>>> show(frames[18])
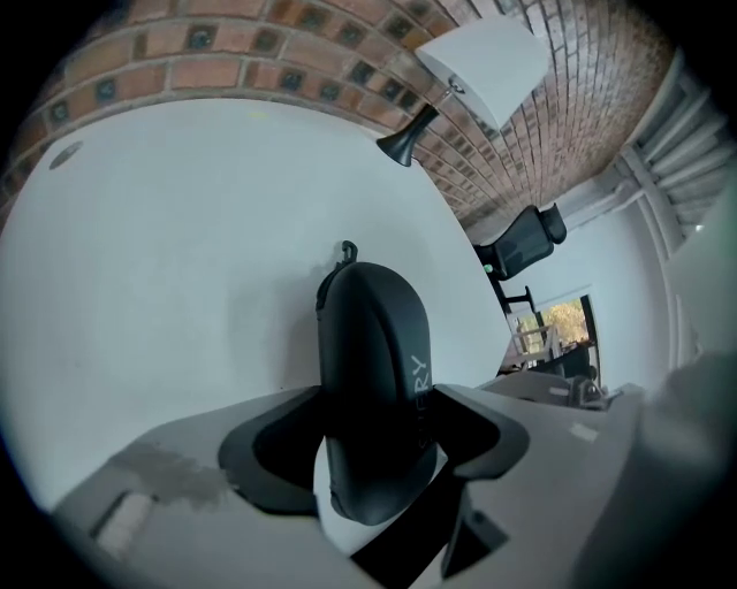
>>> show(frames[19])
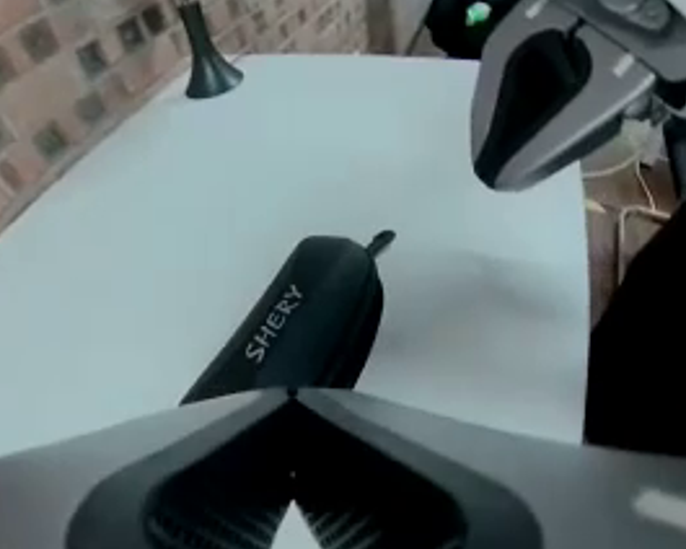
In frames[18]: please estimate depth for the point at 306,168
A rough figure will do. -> Roughly 169 millimeters.
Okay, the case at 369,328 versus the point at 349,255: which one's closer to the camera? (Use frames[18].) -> Looks like the case at 369,328.
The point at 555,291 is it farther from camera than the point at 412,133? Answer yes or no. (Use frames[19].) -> No.
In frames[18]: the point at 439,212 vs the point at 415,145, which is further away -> the point at 415,145
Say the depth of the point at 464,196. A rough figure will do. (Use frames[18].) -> Around 813 millimeters.
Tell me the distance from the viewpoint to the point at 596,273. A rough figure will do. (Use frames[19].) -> Roughly 1266 millimeters.
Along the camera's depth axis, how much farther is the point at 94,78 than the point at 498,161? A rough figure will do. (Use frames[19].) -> It's 214 millimeters farther away.
